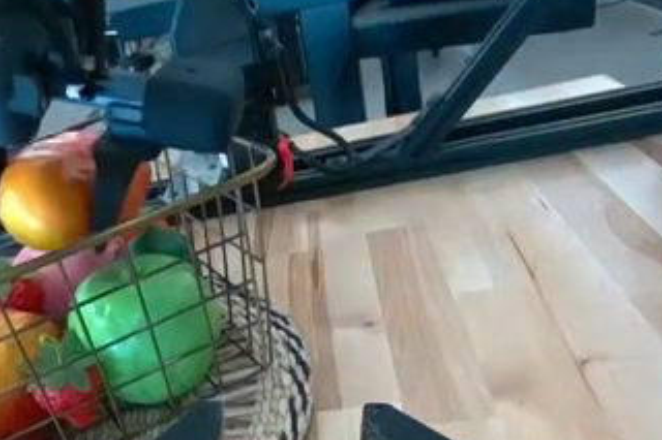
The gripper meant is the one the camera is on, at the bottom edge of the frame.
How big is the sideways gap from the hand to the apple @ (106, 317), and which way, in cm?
It's 7.5cm left.
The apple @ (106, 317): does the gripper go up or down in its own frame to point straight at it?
The gripper should go down.
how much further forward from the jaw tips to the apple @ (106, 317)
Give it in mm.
The apple @ (106, 317) is 224mm ahead.
